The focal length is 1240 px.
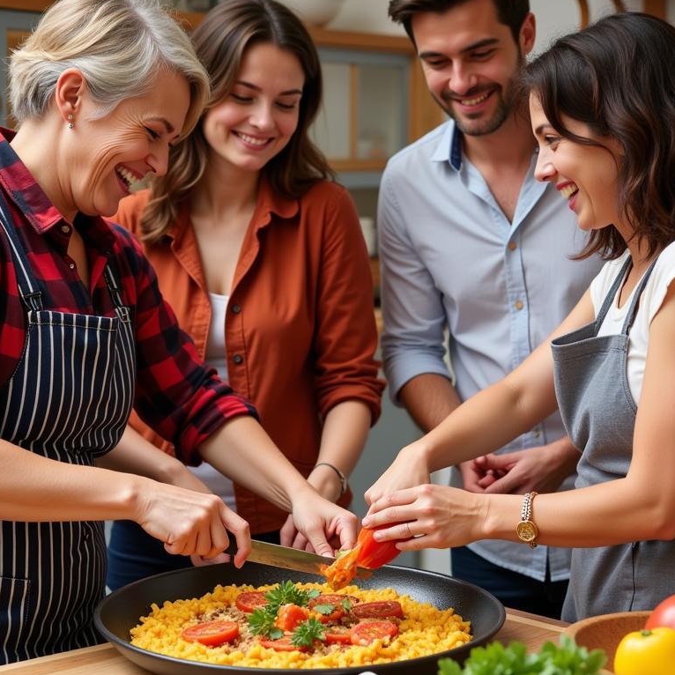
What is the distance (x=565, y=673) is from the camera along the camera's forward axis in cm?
117

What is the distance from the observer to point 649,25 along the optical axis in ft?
5.71

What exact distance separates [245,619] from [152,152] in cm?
69

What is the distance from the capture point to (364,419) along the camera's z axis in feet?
7.81

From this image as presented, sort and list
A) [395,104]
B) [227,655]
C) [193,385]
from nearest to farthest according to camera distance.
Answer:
[227,655] → [193,385] → [395,104]

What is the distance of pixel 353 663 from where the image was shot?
148cm

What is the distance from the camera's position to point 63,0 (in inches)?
70.6

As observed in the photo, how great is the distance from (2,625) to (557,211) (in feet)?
4.34

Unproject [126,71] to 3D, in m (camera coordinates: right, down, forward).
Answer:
(-0.30, -0.37, 1.75)

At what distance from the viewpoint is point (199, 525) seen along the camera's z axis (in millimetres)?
1624

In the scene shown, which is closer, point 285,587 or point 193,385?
point 285,587

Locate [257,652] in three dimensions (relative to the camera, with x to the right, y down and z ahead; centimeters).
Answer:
(-10, 39, 150)

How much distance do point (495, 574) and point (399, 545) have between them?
784 mm

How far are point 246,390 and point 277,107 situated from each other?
21.1 inches

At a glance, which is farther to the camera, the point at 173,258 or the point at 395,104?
the point at 395,104

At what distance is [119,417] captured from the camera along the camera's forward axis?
183 cm

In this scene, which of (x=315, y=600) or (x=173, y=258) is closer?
(x=315, y=600)

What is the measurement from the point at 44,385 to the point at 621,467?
2.68 feet

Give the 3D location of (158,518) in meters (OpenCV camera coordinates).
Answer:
(-0.24, 0.24, 1.62)

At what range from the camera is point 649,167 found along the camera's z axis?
5.58 ft

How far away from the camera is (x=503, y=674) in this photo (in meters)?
1.17

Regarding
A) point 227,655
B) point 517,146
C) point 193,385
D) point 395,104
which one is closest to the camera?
point 227,655

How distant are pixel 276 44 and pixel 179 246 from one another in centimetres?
42
